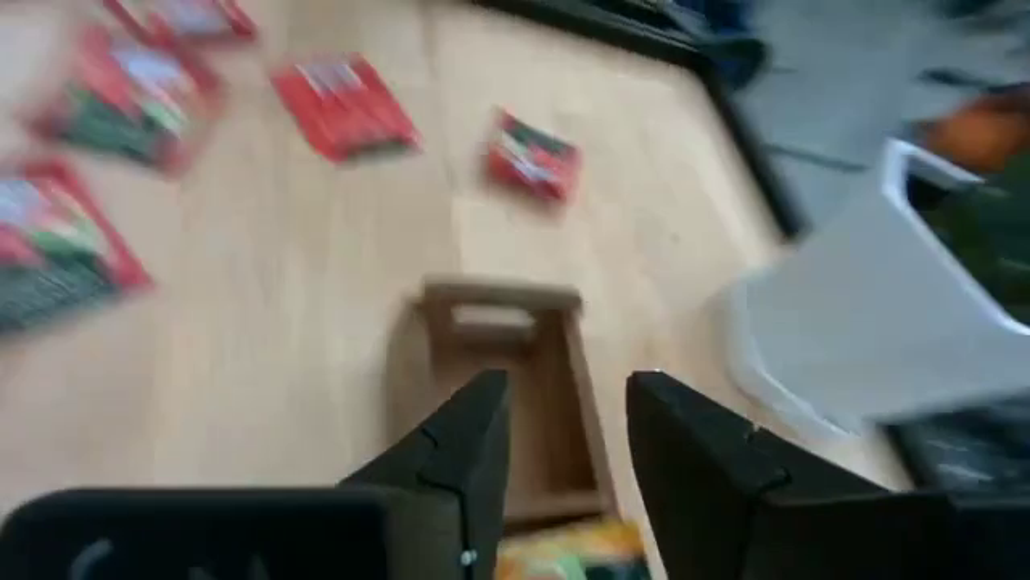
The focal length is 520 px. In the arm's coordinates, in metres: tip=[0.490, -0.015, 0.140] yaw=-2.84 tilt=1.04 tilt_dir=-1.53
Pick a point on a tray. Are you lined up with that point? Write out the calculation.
Tray: at (523, 379)
Going straight down, the gripper lands at: (402, 523)
Offset right in the picture ≈ 0.046 m
Offset up in the picture ≈ 0.066 m
Picture right, in the arm's axes = (cos(yaw), sin(yaw)) = (cos(-2.84), sin(-2.84)) = (-0.955, -0.297)
Picture up, in the arm's axes = (-sin(yaw), cos(yaw)) = (0.297, -0.955)
Move = offset right * picture right + offset up * picture up = 0.046 * (-0.955, -0.297) + 0.066 * (0.297, -0.955) = (-0.024, -0.077) m
Goal = tip + move = (0.490, -0.015) + (-0.024, -0.077) = (0.466, -0.092) m
Length of the move = sqrt((-0.024)^2 + (-0.077)^2) = 0.081 m
Lined up (within 0.02 m)? 0.081 >= 0.02, so no
